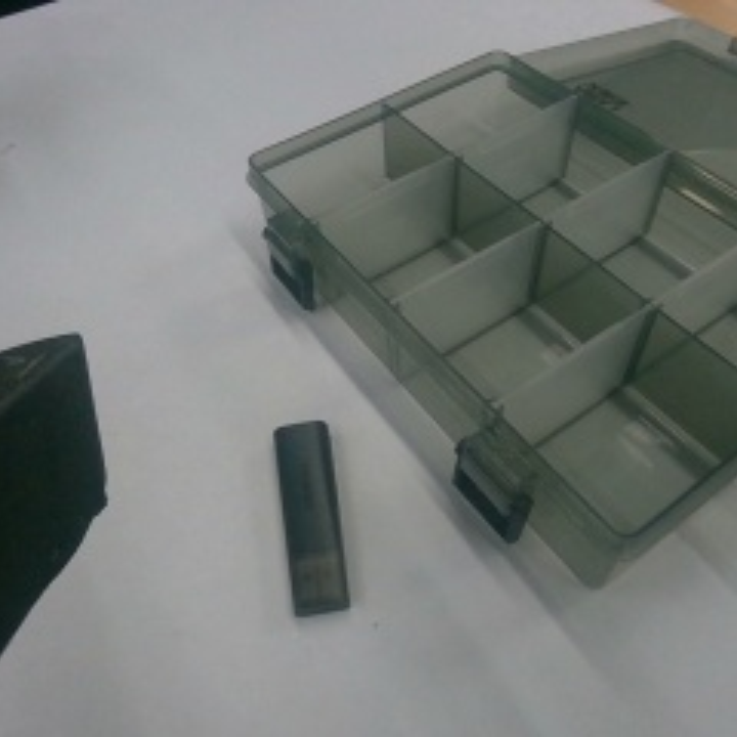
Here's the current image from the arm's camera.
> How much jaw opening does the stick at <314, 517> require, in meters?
Around 0.017 m, I'd say.
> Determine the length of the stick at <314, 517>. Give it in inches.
I'd say 2.3 in.
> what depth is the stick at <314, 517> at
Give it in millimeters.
I'd say 201 mm.
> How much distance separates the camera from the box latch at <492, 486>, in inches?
That's 7.3 in.
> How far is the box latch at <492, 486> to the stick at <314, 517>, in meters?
Roughly 0.054 m.
